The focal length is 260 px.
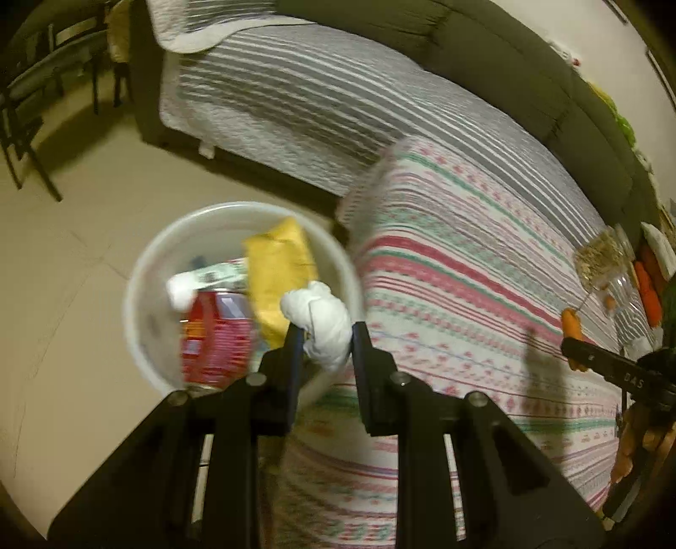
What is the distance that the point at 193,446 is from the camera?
0.176 ft

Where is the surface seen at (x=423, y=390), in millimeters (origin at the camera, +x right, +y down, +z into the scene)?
(29, 38, 70)

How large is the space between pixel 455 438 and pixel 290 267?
186 mm

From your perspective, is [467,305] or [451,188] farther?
[451,188]

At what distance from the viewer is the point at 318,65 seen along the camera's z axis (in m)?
0.357

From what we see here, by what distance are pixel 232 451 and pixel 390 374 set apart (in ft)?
0.184

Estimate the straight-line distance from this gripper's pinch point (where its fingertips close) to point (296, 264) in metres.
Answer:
0.103

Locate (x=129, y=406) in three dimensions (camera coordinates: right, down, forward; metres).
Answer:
(-0.362, 0.256, 0.316)

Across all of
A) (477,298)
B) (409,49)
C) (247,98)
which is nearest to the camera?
(477,298)

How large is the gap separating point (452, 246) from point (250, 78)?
18.02 inches

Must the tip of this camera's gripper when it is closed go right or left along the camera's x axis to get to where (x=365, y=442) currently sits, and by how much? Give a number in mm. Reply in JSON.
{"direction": "right", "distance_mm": 24}

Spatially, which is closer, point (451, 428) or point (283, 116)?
point (451, 428)

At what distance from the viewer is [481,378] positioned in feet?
0.593

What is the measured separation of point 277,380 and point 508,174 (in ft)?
1.651

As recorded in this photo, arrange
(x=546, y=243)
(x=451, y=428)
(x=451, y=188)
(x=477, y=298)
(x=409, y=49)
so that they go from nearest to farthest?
(x=451, y=428)
(x=477, y=298)
(x=451, y=188)
(x=546, y=243)
(x=409, y=49)

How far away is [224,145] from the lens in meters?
0.519

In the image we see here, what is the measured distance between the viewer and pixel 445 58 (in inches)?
22.95

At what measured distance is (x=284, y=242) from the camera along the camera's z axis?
22.2cm

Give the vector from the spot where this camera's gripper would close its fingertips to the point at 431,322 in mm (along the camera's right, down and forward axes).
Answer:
(84, 11, 65)

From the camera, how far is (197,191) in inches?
23.33

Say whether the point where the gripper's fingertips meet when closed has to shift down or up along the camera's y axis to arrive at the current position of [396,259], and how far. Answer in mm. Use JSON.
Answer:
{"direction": "up", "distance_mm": 40}

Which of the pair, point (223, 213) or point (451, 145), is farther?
point (451, 145)

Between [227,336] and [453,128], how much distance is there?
0.459 meters

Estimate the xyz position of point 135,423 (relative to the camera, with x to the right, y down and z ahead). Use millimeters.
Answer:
(-345, 283, 304)

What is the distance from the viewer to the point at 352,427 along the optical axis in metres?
0.144

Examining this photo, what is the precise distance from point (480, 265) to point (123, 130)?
1125 millimetres

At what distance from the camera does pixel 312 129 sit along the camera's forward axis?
44.2cm
